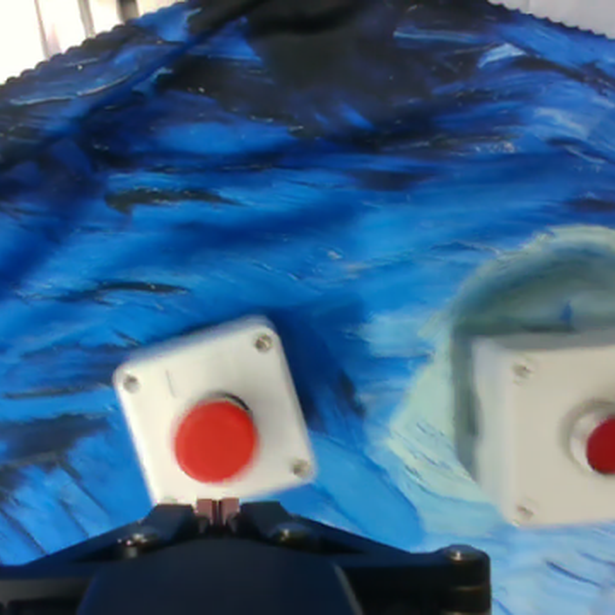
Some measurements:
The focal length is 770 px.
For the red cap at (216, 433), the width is 3.4 cm.
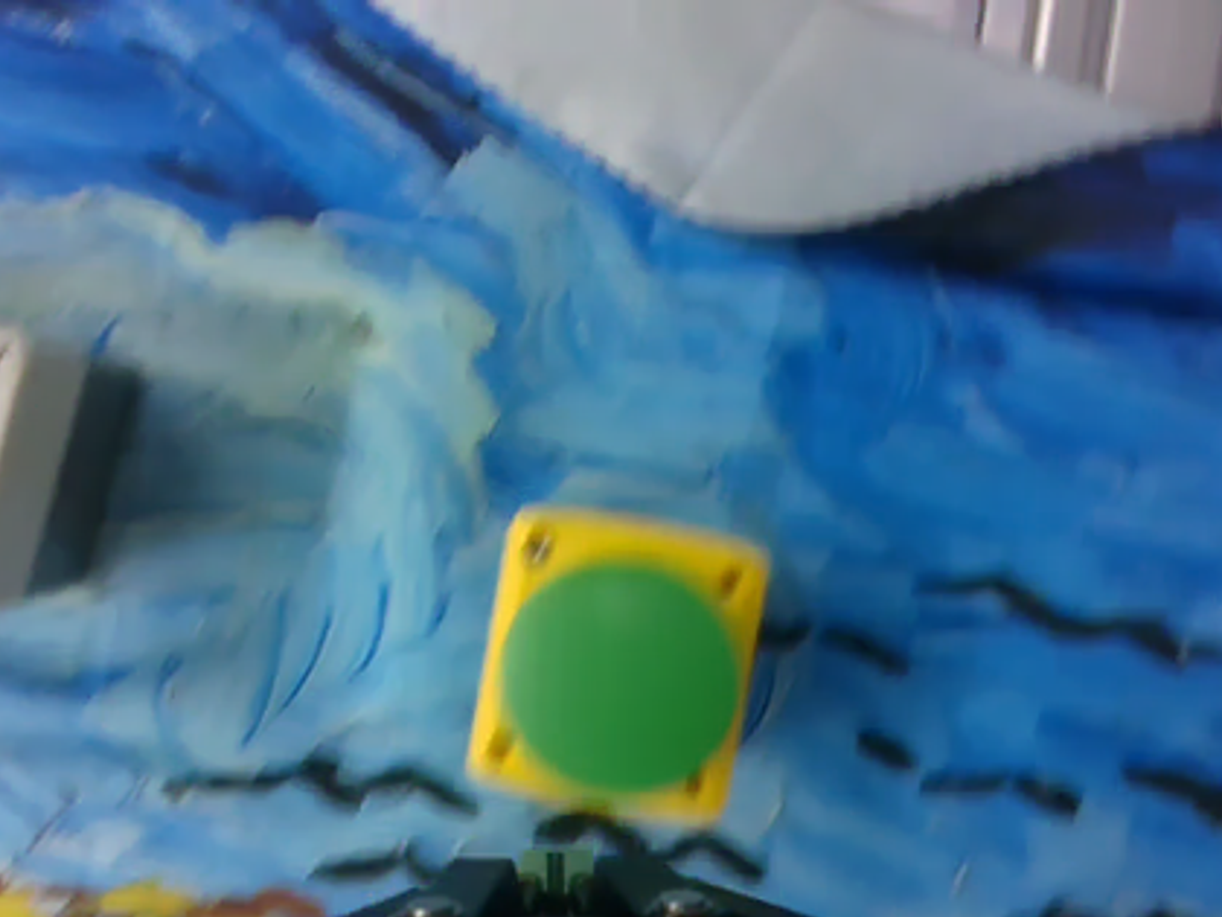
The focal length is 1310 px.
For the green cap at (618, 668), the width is 5.9 cm.
